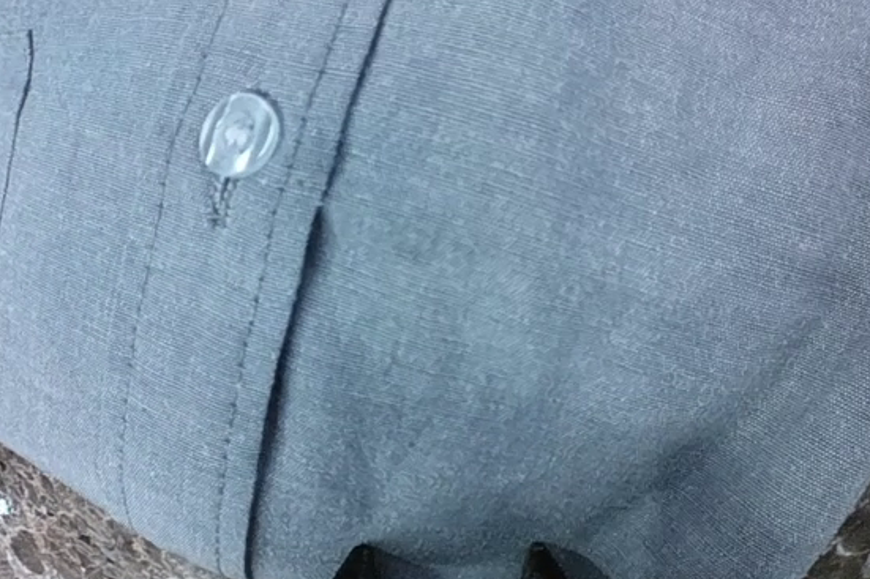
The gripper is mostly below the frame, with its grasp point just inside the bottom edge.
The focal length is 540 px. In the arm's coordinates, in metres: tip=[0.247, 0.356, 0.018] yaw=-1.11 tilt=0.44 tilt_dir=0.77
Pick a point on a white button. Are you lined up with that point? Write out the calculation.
White button: at (237, 142)
Going straight down, the gripper lands at: (450, 563)
Gap right in the picture ≈ -0.039 m
Gap up in the picture ≈ 0.081 m
Picture right, in the arm's axes = (cos(yaw), sin(yaw)) = (cos(-1.11), sin(-1.11)) = (0.445, -0.896)
Picture up, in the arm's axes = (-sin(yaw), cos(yaw)) = (0.896, 0.445)
Move = gap right · picture right + gap up · picture up = -0.039 · (0.445, -0.896) + 0.081 · (0.896, 0.445) = (0.055, 0.071) m
New position = tip + move = (0.247, 0.356) + (0.055, 0.071) = (0.302, 0.427) m
Length of the move = √(0.055² + 0.071²) = 0.090 m
Lined up (within 0.02 m)? 0.090 ≥ 0.02, so no
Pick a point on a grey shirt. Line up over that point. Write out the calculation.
Grey shirt: at (585, 268)
Going straight down, the gripper lands at: (450, 563)
Gap right in the picture ≈ 0.023 m
Gap up in the picture ≈ 0.057 m
Picture right, in the arm's axes = (cos(yaw), sin(yaw)) = (cos(-1.11), sin(-1.11)) = (0.445, -0.896)
Picture up, in the arm's axes = (-sin(yaw), cos(yaw)) = (0.896, 0.445)
Move = gap right · picture right + gap up · picture up = 0.023 · (0.445, -0.896) + 0.057 · (0.896, 0.445) = (0.061, 0.005) m
New position = tip + move = (0.247, 0.356) + (0.061, 0.005) = (0.308, 0.361) m
Length of the move = √(0.061² + 0.005²) = 0.061 m
Lined up before the move (within 0.02 m)? 0.061 ≥ 0.02, so no
